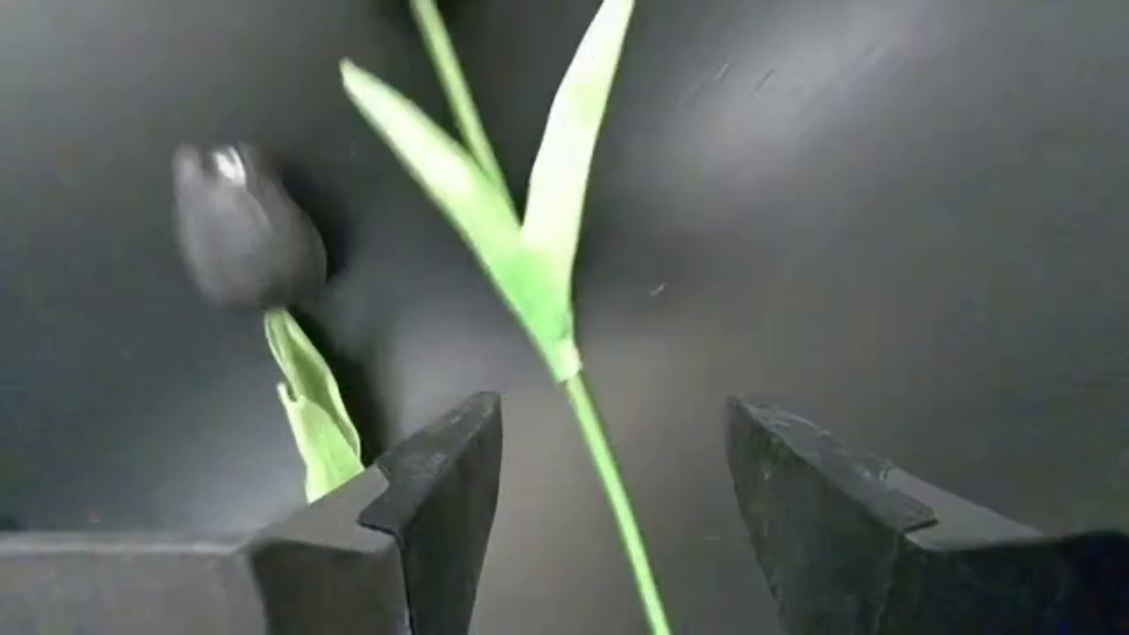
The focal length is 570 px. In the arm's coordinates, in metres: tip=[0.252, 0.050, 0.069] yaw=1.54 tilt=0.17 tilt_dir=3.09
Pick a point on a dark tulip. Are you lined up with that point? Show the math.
Dark tulip: pixel (253, 247)
Going straight down, the gripper lands at: (598, 334)
Error right in the image ~ -0.099 m
Error up in the image ~ 0.030 m
Image right, in the arm's axes = (cos(yaw), sin(yaw)) = (cos(1.54), sin(1.54)) = (0.031, 1.000)
Image up, in the arm's axes = (-sin(yaw), cos(yaw)) = (-1.000, 0.031)
Move = error right * image right + error up * image up = -0.099 * (0.031, 1.000) + 0.030 * (-1.000, 0.031) = (-0.033, -0.098) m
Target = tip + move = (0.252, 0.050) + (-0.033, -0.098) = (0.219, -0.048) m
Distance to move = sqrt((-0.033)**2 + (-0.098)**2) = 0.103 m
Lined up (within 0.02 m)? 0.103 >= 0.02, so no
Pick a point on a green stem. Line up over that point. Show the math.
Green stem: pixel (602, 455)
Going straight down, the gripper lands at: (598, 334)
Error right in the image ~ 0.001 m
Error up in the image ~ -0.043 m
Image right, in the arm's axes = (cos(yaw), sin(yaw)) = (cos(1.54), sin(1.54)) = (0.031, 1.000)
Image up, in the arm's axes = (-sin(yaw), cos(yaw)) = (-1.000, 0.031)
Move = error right * image right + error up * image up = 0.001 * (0.031, 1.000) + (-0.043) * (-1.000, 0.031) = (0.043, 0.000) m
Target = tip + move = (0.252, 0.050) + (0.043, 0.000) = (0.295, 0.050) m
Distance to move = sqrt(0.043**2 + 0.000**2) = 0.043 m
Already lined up (within 0.02 m)? 0.043 >= 0.02, so no
